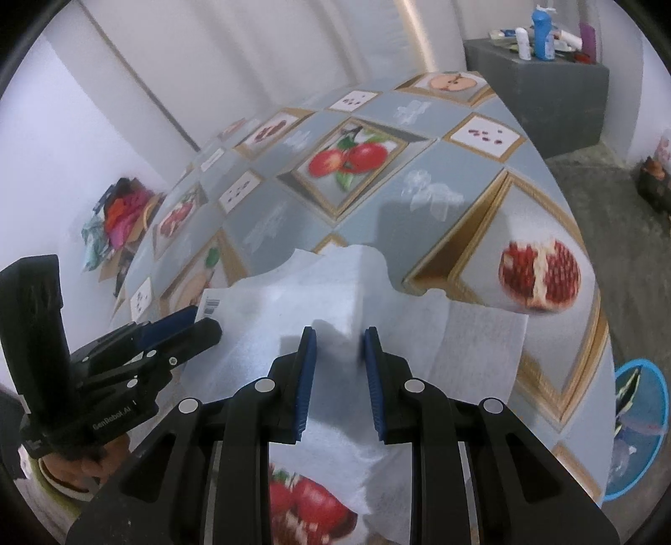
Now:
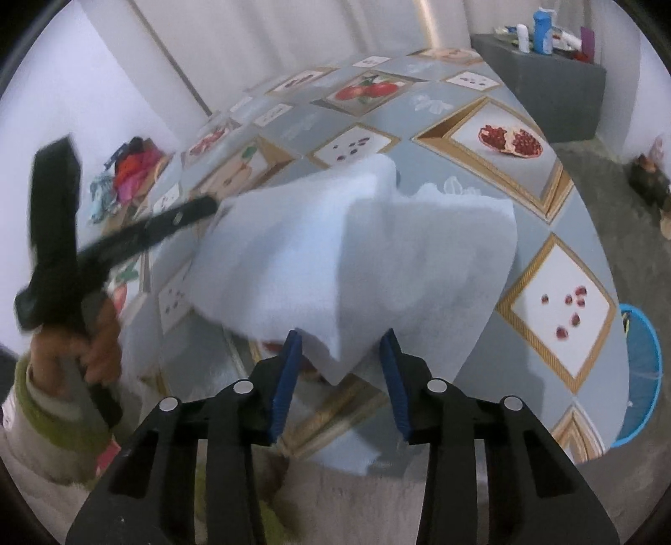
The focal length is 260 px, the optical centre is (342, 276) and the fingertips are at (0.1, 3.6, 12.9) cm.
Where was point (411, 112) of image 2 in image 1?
[405, 215]
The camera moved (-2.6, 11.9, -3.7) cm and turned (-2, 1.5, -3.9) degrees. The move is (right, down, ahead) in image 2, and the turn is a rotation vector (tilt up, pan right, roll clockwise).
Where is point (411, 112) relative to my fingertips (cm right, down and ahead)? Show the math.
In image 1: (405, 215)
Lens distortion: too large to triangulate
Depth ≈ 22.0 cm
Right of the camera ≈ 7.0 cm
Down from the camera ≈ -16.8 cm
Offset = (right, down, depth) - fingertips = (7.0, -16.8, 22.0) - (0.1, 3.6, 12.9) = (6.9, -20.4, 9.1) cm
Would closing now pinch that exact spot? no
